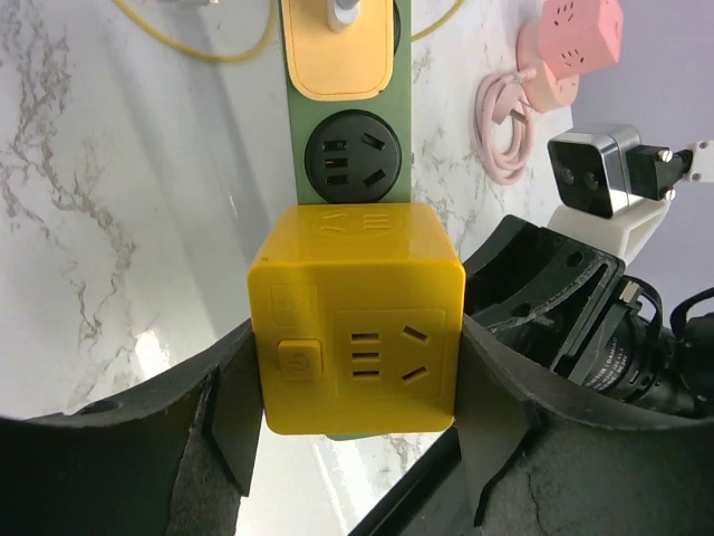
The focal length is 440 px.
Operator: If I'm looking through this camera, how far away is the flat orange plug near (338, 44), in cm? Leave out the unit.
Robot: 14.0
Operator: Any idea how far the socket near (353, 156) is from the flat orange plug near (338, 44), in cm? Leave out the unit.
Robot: 4.1
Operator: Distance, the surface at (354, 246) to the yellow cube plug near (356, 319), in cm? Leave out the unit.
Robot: 2.2
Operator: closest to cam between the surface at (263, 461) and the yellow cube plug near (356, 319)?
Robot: yellow cube plug near (356, 319)
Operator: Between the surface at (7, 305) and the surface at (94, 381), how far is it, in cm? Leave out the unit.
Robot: 4.6
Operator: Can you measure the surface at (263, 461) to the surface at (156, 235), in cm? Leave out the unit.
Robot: 14.0
